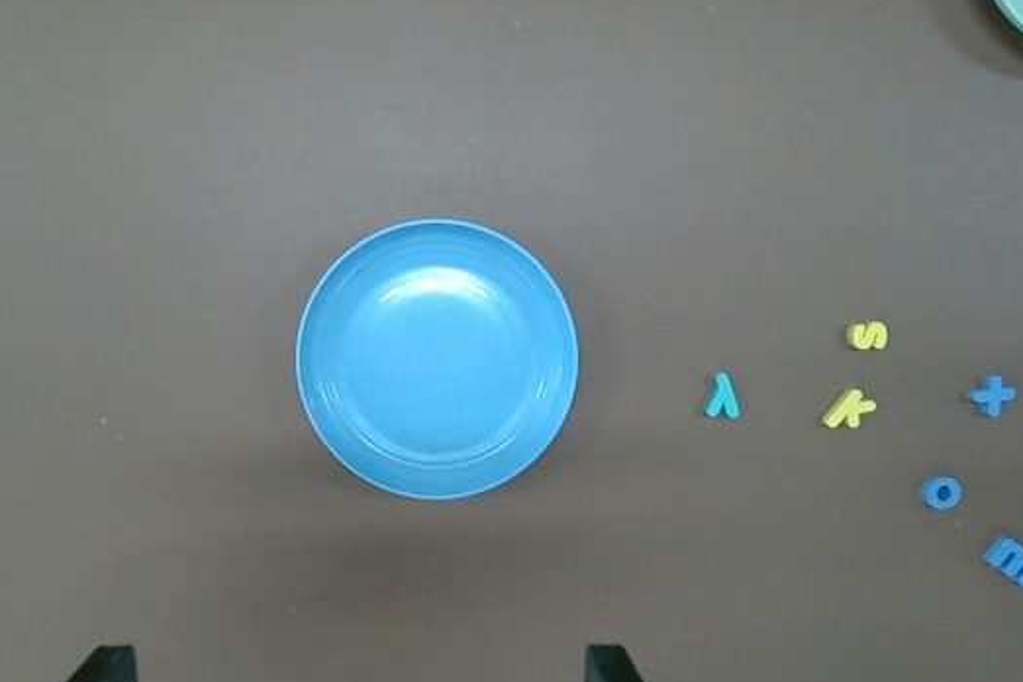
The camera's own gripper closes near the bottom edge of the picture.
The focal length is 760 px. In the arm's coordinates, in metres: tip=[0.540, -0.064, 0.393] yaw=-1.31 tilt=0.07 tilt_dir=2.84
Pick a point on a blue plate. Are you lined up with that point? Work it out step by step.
Blue plate: at (438, 355)
Going straight down, the gripper lands at: (419, 379)
Gap right in the picture: about 0.014 m
Gap up in the picture: about 0.017 m
Picture right, in the arm's axes = (cos(yaw), sin(yaw)) = (cos(-1.31), sin(-1.31)) = (0.258, -0.966)
Picture up, in the arm's axes = (-sin(yaw), cos(yaw)) = (0.966, 0.258)
Move = gap right * picture right + gap up * picture up = 0.014 * (0.258, -0.966) + 0.017 * (0.966, 0.258) = (0.020, -0.009) m
Goal = tip + move = (0.540, -0.064) + (0.020, -0.009) = (0.560, -0.073) m
Distance to move = sqrt(0.020^2 + (-0.009)^2) = 0.022 m
Lined up (within 0.02 m)? 0.022 >= 0.02, so no
